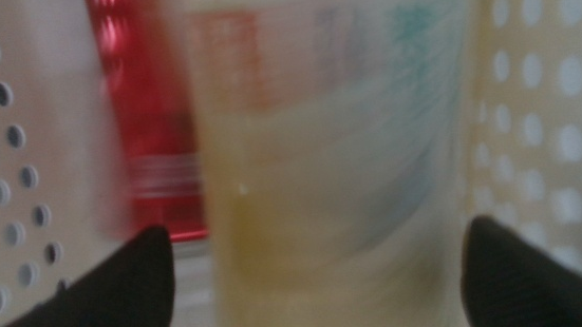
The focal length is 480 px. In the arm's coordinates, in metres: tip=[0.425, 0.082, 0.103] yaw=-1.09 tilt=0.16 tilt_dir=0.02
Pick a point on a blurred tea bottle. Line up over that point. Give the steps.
Blurred tea bottle: at (327, 148)
Where the gripper would land: (296, 169)
Gap right in the image ≈ 0.014 m
Gap up in the image ≈ 0.009 m
Image right, in the arm's axes = (cos(yaw), sin(yaw)) = (cos(-1.09), sin(-1.09)) = (0.462, -0.887)
Image up, in the arm's axes = (-sin(yaw), cos(yaw)) = (0.887, 0.462)
Move = gap right · image right + gap up · image up = 0.014 · (0.462, -0.887) + 0.009 · (0.887, 0.462) = (0.014, -0.008) m
Goal = tip + move = (0.425, 0.082) + (0.014, -0.008) = (0.439, 0.074) m
Distance to move = √(0.014² + (-0.008)²) = 0.016 m
Lined up to begin with (within 0.02 m)? 0.016 < 0.02, so yes
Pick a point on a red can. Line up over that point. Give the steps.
Red can: at (137, 104)
Where the gripper would land: (296, 169)
Gap right in the image ≈ -0.063 m
Gap up in the image ≈ 0.030 m
Image right, in the arm's axes = (cos(yaw), sin(yaw)) = (cos(-1.09), sin(-1.09)) = (0.462, -0.887)
Image up, in the arm's axes = (-sin(yaw), cos(yaw)) = (0.887, 0.462)
Move = gap right · image right + gap up · image up = -0.063 · (0.462, -0.887) + 0.030 · (0.887, 0.462) = (-0.002, 0.070) m
Goal = tip + move = (0.425, 0.082) + (-0.002, 0.070) = (0.423, 0.152) m
Distance to move = √((-0.002)² + 0.070²) = 0.070 m
Lined up to begin with (within 0.02 m)? 0.070 ≥ 0.02, so no
